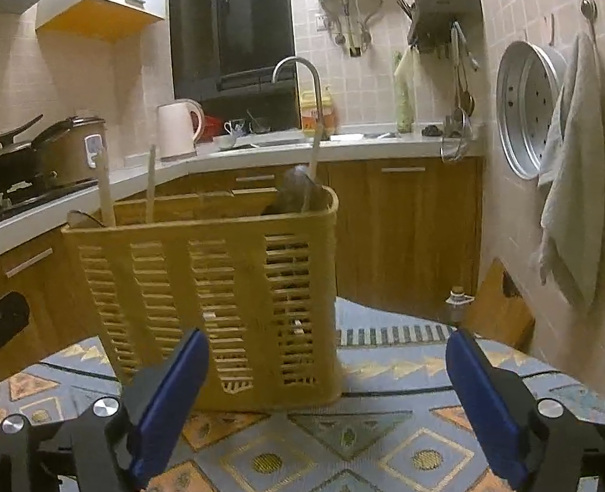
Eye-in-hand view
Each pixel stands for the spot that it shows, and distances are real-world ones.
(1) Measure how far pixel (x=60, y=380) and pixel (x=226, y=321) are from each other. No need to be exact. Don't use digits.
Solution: Two hundred nine millimetres.
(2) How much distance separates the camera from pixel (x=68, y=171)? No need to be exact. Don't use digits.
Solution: One thousand one hundred ten millimetres.
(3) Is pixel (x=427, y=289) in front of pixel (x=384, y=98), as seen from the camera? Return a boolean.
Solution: True
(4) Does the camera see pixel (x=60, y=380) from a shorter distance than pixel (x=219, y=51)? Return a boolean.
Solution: True
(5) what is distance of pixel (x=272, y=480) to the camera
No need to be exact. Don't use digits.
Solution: One hundred eighty-nine millimetres.
